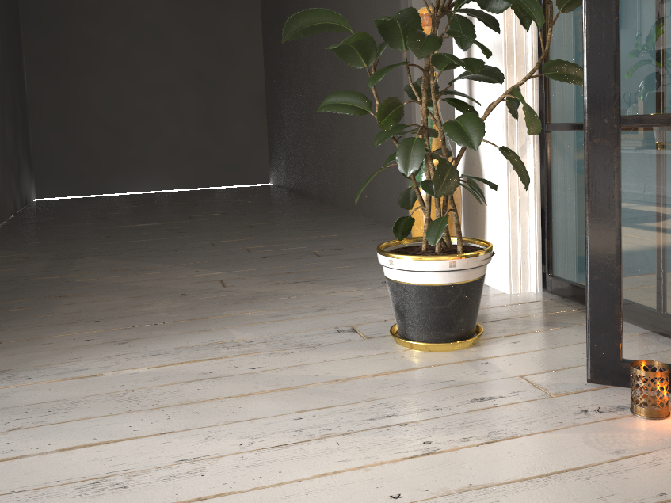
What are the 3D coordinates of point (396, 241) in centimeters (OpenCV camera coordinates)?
(20, -3, 231)

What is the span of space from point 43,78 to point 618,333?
24.1 feet

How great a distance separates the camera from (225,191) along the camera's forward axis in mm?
7725

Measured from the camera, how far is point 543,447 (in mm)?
1485

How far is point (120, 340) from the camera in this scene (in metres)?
2.37

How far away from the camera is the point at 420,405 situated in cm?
172

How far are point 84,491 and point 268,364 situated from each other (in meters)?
0.74

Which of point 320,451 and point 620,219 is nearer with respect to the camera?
point 320,451

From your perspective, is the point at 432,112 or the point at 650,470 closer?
the point at 650,470

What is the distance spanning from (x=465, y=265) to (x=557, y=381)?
0.40 meters

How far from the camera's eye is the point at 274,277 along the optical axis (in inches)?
127

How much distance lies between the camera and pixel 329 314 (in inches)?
101

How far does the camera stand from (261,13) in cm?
808

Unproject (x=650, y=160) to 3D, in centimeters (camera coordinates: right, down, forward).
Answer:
(74, -21, 162)

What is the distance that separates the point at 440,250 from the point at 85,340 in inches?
48.1

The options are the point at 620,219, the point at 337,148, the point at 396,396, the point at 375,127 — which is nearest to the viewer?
the point at 620,219

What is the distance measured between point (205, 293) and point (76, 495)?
1.61 metres

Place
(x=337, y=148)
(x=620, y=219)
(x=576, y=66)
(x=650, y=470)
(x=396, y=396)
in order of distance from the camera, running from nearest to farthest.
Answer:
(x=650, y=470)
(x=620, y=219)
(x=396, y=396)
(x=576, y=66)
(x=337, y=148)

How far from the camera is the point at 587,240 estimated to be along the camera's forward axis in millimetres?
1716

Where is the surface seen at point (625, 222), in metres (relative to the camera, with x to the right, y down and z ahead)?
(0.70, -0.07, 1.68)

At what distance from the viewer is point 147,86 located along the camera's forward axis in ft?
26.0

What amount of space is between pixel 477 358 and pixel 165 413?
0.87 m

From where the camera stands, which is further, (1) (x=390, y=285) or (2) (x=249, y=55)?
(2) (x=249, y=55)
